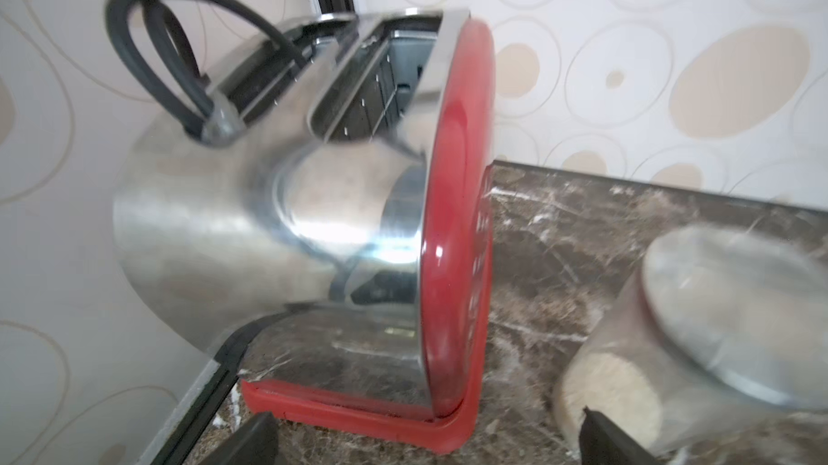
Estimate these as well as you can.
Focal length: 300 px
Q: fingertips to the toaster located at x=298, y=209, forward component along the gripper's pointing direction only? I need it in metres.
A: Approx. 0.04 m.
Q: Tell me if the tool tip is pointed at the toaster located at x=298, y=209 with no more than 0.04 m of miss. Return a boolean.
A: False
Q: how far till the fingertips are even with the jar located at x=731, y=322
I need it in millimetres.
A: Approx. 24 mm.
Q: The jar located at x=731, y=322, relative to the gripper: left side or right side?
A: Right.
